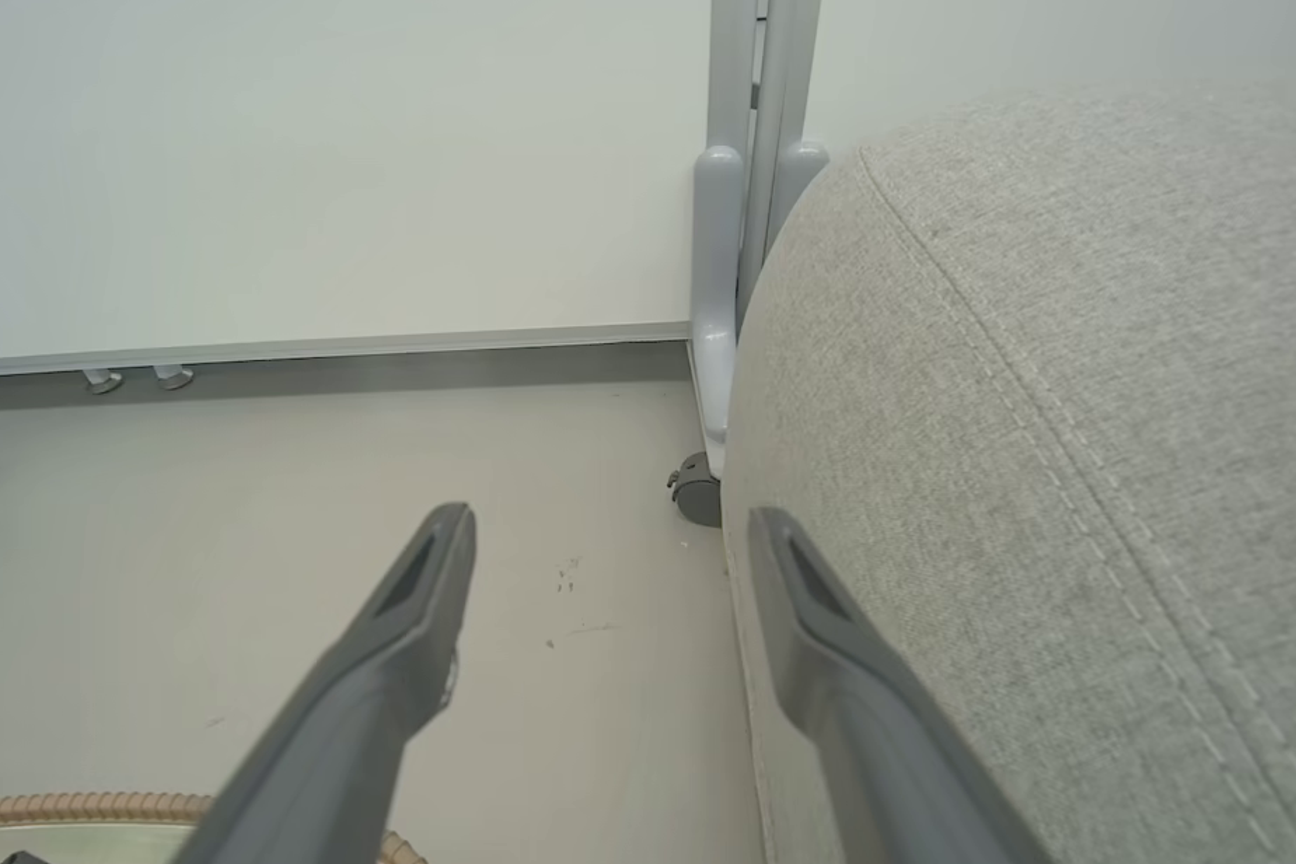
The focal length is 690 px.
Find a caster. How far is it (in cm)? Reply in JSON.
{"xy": [694, 486], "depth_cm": 55.6}
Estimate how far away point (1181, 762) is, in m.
0.108
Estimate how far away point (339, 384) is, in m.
0.764
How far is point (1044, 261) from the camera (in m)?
0.188
